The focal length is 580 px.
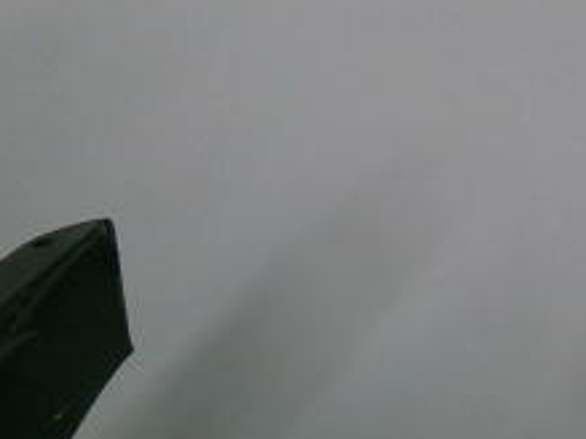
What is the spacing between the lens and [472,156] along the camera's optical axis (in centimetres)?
17.6

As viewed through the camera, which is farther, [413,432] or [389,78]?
[389,78]

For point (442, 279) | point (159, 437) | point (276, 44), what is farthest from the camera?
point (276, 44)

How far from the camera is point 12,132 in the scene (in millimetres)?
160

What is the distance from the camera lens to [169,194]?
0.522 ft

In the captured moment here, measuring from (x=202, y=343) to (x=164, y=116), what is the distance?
6.5 cm

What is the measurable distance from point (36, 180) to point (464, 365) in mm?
122

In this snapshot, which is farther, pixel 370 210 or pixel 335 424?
pixel 370 210

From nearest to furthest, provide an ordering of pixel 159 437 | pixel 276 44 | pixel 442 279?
pixel 159 437
pixel 442 279
pixel 276 44

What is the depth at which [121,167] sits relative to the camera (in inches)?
6.31

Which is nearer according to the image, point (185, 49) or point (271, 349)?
point (271, 349)

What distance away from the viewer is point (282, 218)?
160 millimetres

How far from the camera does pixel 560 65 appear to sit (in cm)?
19.4

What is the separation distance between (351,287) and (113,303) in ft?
0.26

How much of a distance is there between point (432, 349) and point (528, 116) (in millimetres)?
86

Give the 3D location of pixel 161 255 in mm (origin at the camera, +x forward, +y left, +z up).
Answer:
(153, 33, -9)

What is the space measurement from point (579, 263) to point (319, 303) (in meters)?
0.08

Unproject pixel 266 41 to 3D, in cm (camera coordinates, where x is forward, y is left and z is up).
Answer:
(18.1, 0.8, 5.6)

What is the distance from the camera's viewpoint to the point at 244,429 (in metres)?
0.14

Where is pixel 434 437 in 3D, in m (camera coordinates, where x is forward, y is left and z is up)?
(0.144, -0.036, -0.055)

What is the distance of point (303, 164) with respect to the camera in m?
0.17

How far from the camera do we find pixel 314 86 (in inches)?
7.00

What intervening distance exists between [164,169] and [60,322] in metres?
0.09
